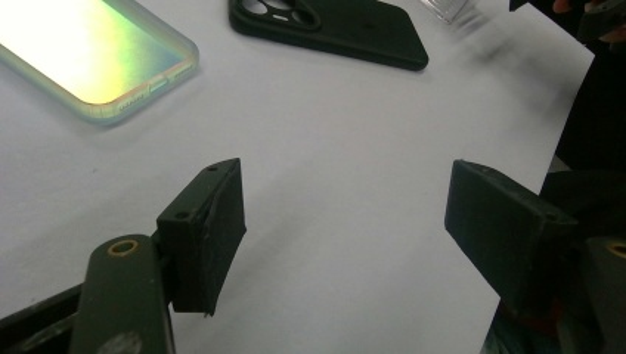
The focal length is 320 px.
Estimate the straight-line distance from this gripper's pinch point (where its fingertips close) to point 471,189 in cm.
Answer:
4.1

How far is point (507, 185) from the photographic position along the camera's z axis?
0.273 feet

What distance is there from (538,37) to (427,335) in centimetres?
42.9

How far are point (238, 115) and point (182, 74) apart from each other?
4.0 centimetres

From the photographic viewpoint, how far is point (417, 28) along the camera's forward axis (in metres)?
0.31

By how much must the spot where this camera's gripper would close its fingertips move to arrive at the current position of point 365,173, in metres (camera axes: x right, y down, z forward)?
(0.022, -0.004, 0.082)

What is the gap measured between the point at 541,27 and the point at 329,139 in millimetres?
416

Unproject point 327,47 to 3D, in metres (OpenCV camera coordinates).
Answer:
(0.010, -0.095, 0.234)

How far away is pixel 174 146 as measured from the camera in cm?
15.9

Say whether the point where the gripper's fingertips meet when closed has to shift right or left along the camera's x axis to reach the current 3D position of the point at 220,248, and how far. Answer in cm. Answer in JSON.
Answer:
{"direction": "left", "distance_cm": 3.3}

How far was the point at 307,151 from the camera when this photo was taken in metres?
0.19

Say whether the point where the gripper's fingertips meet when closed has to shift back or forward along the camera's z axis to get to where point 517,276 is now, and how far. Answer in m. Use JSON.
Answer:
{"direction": "back", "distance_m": 0.037}

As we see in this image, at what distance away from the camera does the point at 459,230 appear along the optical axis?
0.321 feet

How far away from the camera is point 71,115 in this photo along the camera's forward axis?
0.15 m

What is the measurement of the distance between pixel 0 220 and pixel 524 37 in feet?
1.66

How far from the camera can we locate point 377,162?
201 mm

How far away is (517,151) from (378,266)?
183 millimetres

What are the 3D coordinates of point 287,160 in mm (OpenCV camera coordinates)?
(-14, -10, 178)

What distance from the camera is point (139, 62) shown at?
0.17m

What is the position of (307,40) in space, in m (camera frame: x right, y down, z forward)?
(-0.004, -0.097, 0.226)

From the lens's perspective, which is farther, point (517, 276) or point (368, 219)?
point (368, 219)

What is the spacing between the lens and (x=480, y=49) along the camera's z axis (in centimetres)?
33.5

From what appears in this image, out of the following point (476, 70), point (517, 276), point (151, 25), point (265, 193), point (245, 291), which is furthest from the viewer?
point (476, 70)

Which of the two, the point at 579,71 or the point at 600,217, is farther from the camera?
the point at 579,71

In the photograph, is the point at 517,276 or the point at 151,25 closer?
the point at 517,276

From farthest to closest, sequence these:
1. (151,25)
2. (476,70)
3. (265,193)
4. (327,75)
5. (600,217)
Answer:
(476,70)
(600,217)
(327,75)
(151,25)
(265,193)

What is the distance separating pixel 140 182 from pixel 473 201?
0.13m
